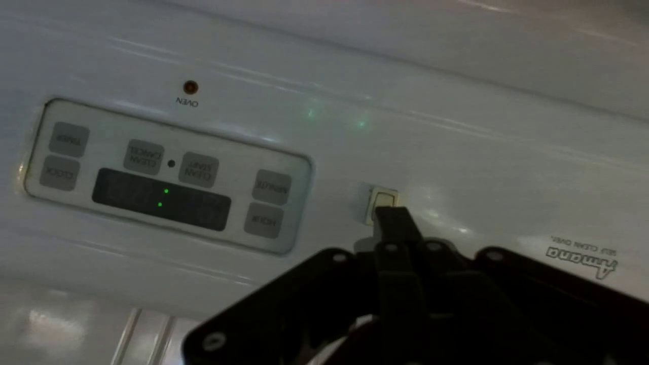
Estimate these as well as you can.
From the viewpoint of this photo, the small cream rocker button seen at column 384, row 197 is 0.198 m away.
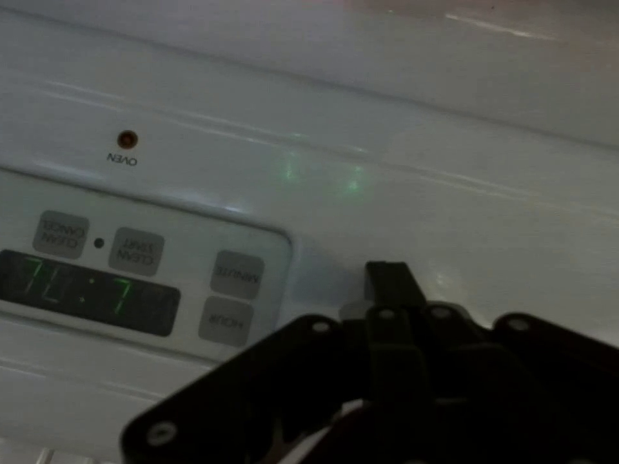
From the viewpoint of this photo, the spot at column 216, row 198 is 0.183 m away.
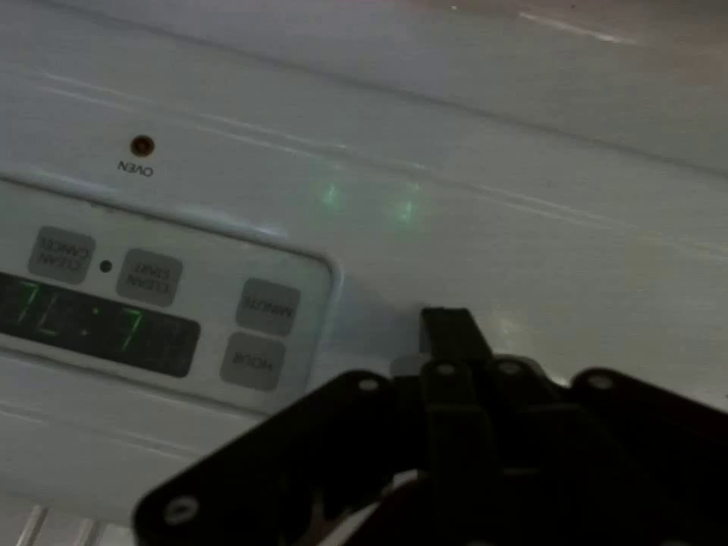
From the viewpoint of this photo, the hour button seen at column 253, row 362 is 0.178 m away.
